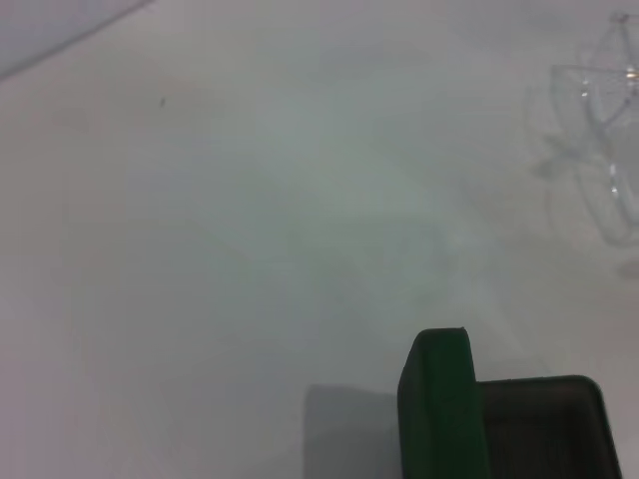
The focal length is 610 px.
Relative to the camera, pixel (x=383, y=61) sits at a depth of 39.8 centimeters.
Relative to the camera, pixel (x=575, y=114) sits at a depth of 38.8 centimeters.
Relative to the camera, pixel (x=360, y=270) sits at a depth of 32.6 centimeters.
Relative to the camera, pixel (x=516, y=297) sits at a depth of 32.1 centimeters.
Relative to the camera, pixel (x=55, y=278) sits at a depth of 32.0 centimeters.
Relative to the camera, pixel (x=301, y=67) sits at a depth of 39.0 centimeters.
